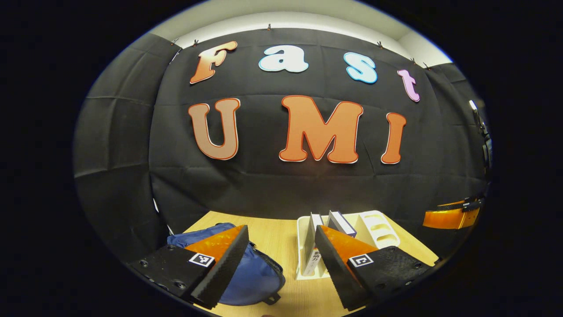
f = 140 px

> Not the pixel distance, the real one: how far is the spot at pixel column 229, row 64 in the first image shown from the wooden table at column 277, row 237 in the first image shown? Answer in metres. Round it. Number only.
1.01
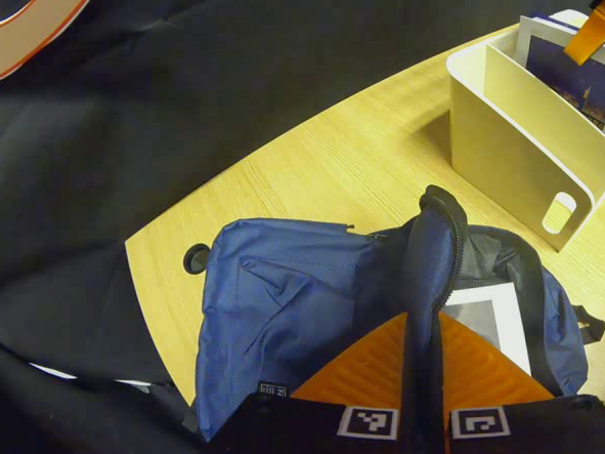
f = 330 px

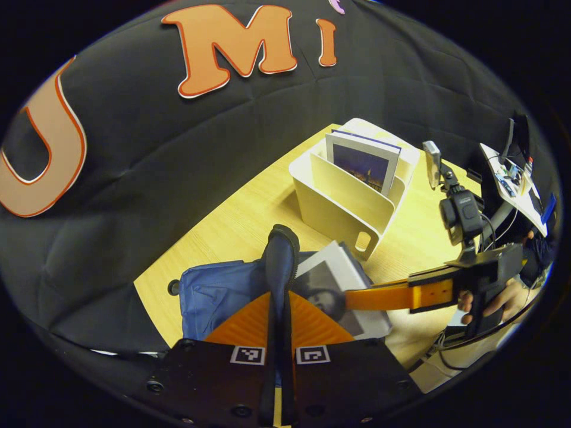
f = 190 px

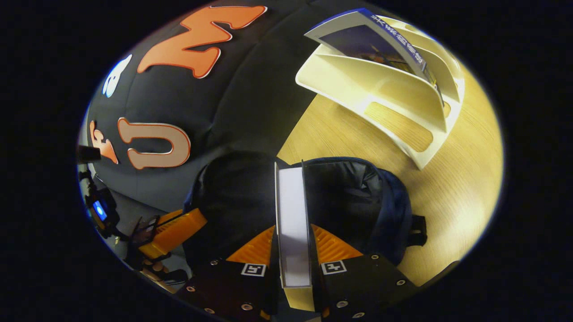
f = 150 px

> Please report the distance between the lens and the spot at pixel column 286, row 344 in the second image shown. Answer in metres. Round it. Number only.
0.30
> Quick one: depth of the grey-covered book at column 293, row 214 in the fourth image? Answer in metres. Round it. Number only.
0.14
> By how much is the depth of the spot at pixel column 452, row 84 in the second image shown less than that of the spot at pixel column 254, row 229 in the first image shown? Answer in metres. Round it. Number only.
0.34
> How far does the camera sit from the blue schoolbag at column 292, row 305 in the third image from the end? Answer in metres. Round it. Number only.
0.32
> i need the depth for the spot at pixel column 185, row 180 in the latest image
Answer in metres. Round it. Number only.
0.54
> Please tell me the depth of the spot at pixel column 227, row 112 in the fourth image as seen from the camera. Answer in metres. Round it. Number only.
0.43
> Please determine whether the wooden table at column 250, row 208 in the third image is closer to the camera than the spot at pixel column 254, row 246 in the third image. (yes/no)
no
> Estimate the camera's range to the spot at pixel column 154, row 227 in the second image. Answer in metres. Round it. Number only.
0.58
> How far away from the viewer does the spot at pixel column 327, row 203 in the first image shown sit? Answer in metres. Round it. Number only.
0.71
